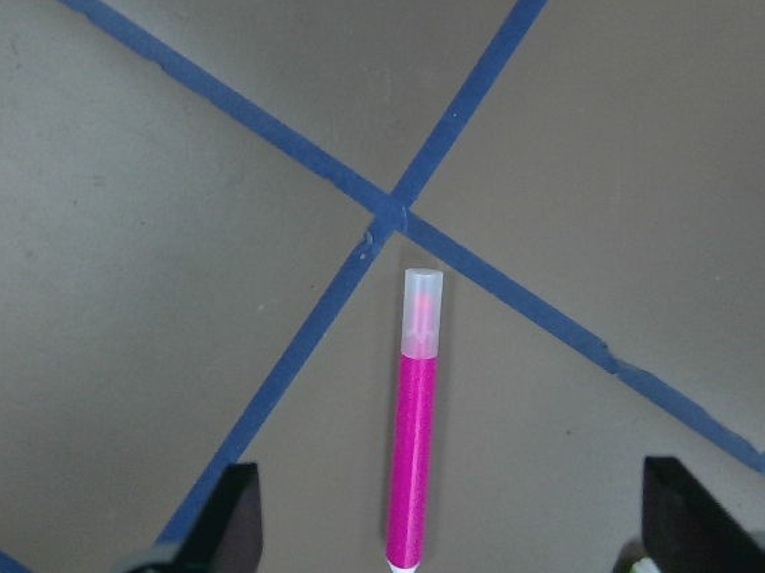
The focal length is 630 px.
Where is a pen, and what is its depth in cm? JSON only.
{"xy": [423, 285], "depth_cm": 25.0}
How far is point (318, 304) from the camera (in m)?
0.26
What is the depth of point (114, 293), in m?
0.26
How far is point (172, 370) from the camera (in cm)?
26.3
